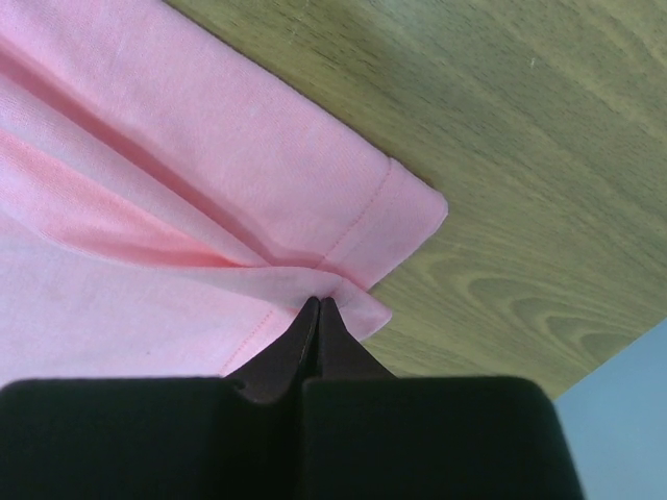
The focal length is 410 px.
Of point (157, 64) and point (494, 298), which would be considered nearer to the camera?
point (157, 64)

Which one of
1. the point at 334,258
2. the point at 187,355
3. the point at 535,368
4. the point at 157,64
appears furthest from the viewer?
the point at 535,368

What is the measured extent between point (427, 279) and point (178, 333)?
0.342 ft

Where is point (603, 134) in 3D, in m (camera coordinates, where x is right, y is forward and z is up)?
(0.091, 0.139, 0.040)

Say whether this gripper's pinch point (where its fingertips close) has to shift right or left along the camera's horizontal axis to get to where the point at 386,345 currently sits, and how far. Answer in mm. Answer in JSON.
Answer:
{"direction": "right", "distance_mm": 28}

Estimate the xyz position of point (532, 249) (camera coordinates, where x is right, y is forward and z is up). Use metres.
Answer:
(0.079, 0.165, 0.001)

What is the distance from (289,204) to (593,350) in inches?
6.91

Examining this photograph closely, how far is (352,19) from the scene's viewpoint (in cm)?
11.1

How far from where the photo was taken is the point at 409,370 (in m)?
0.200

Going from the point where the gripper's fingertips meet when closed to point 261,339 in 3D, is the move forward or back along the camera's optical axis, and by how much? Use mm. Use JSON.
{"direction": "forward", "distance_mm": 24}

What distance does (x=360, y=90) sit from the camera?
12.2cm

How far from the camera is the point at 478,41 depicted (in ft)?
0.385

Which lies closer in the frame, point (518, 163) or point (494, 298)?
point (518, 163)

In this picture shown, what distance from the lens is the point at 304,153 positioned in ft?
0.424

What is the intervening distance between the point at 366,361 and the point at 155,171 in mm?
88

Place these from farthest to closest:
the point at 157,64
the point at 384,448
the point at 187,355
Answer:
the point at 187,355
the point at 157,64
the point at 384,448

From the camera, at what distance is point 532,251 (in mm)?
165

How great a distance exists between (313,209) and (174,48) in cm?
6.2

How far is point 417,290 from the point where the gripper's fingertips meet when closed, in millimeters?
45

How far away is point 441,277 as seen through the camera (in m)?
0.168

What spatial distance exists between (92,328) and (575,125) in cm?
19.3

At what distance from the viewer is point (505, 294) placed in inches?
7.00

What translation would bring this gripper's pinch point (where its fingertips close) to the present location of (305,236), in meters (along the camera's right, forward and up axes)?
(-0.005, -0.002, 0.025)

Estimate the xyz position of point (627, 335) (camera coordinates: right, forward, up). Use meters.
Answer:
(0.147, 0.205, -0.042)

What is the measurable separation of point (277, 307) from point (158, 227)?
2.12 inches

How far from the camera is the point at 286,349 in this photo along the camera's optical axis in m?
0.096

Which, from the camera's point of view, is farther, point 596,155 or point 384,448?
point 596,155
